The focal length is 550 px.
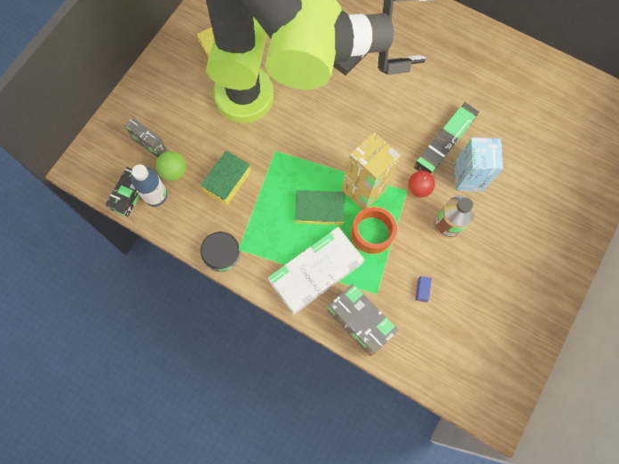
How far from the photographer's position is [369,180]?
1108mm

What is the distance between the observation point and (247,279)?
1.204 metres

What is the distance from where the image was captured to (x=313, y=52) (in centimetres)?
84.5

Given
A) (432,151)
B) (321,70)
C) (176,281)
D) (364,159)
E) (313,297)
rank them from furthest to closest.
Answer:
1. (176,281)
2. (432,151)
3. (313,297)
4. (364,159)
5. (321,70)

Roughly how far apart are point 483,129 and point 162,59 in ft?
2.616

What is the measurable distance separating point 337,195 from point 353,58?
0.356m

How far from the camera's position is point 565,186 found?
129.2cm

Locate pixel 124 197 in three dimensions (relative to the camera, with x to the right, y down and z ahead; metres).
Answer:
(-0.409, -0.077, 1.211)

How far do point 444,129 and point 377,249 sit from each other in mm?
329

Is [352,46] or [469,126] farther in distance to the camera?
[469,126]

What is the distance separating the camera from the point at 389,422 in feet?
5.791

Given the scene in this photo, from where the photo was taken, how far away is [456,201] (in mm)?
1149

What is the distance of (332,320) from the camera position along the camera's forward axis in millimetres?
1183

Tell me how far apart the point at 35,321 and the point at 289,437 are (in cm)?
93.1

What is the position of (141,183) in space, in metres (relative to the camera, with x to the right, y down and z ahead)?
(-0.350, -0.102, 1.142)

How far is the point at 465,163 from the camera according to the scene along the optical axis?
121.0 cm
